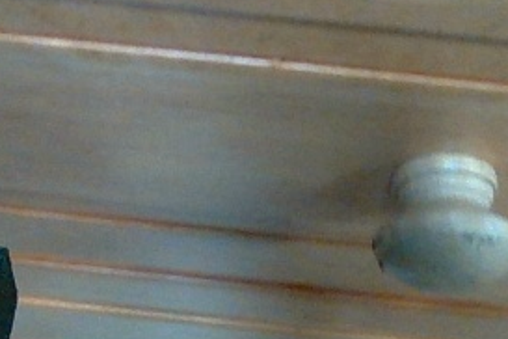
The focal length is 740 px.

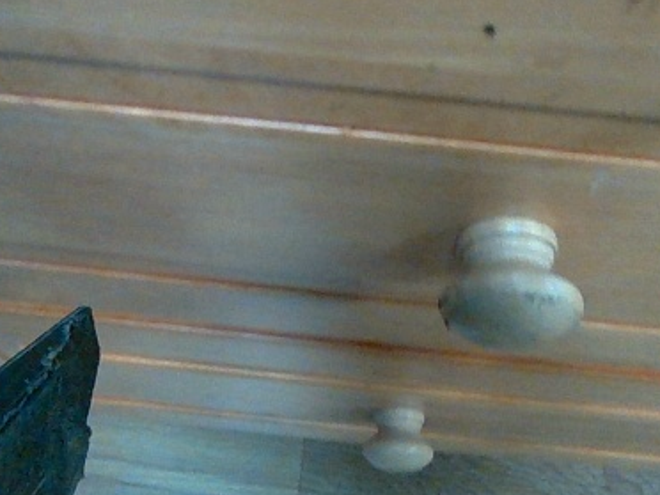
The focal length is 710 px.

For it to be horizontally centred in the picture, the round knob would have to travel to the left.
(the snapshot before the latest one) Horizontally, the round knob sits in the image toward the right.
